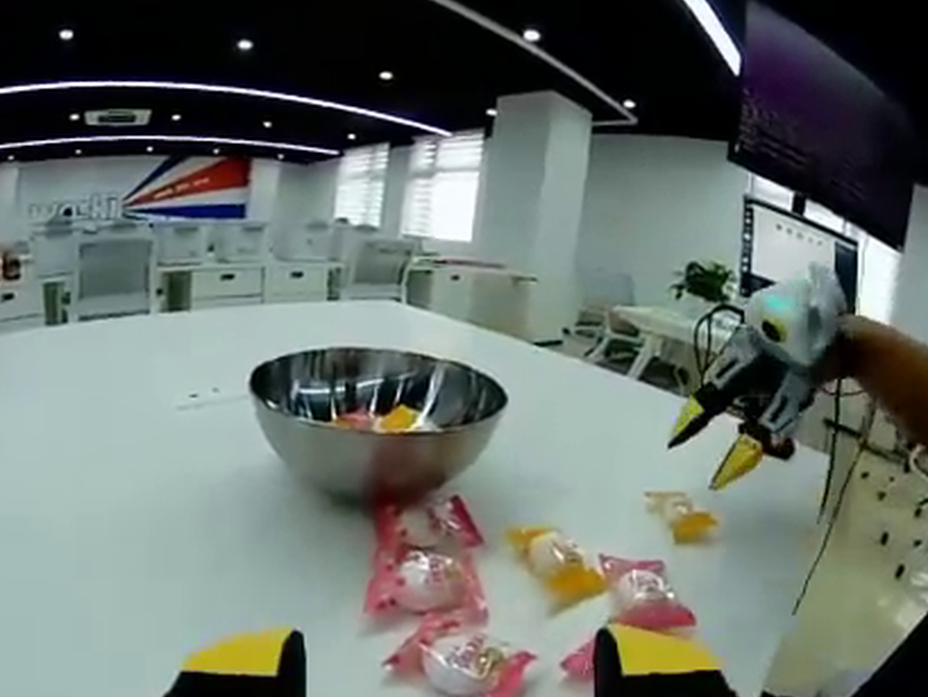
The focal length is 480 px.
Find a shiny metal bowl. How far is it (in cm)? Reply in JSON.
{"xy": [302, 391], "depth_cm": 40.5}
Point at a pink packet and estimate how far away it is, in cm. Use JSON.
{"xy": [464, 664], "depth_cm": 20.3}
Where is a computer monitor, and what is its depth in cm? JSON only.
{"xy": [786, 244], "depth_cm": 78.6}
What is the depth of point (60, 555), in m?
0.229
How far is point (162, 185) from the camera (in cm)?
602.5
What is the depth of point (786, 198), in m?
3.480
